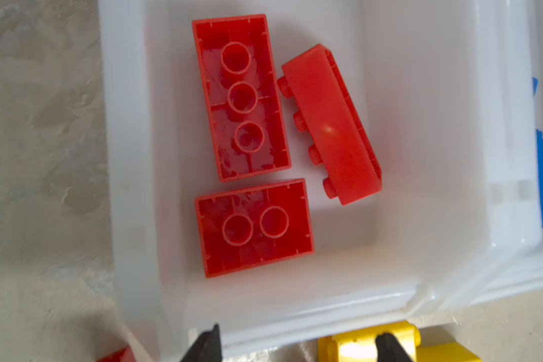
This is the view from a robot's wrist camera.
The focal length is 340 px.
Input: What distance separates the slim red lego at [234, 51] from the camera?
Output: 14.5 centimetres
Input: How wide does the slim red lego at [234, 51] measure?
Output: 3.1 centimetres
